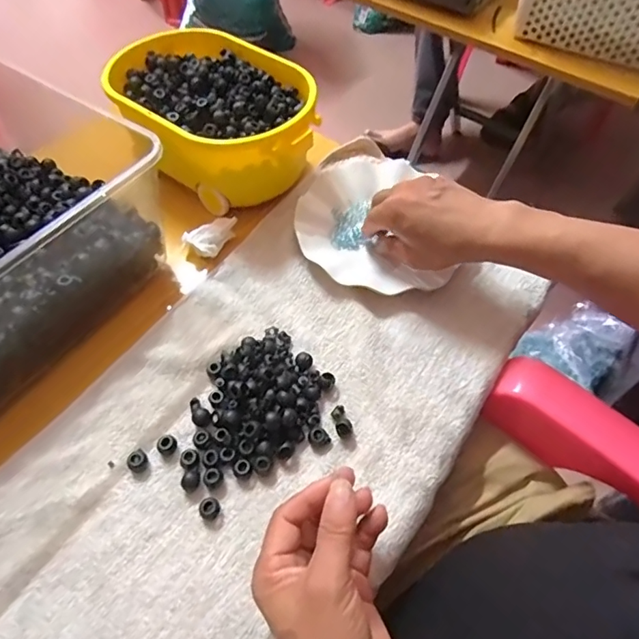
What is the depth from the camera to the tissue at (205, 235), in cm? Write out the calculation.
Edges: (182, 241), (236, 218)
Physical size across the line of sight ≈ 6.1 cm
Size in pixels = √((236 − 182)² + (241 − 218)²) = 59 px
Focal length ≈ 490 px
Depth = focal length × physical size ÷ size in pixels = 490 × 6.1 ÷ 59 = 50.7 cm
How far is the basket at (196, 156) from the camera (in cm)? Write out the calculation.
Edges: (103, 92), (318, 92)
Physical size across the line of sight ≈ 24.0 cm
Size in pixels = 318 − 103 = 215 px
Depth = focal length × physical size ÷ size in pixels = 490 × 24.0 ÷ 215 = 54.7 cm
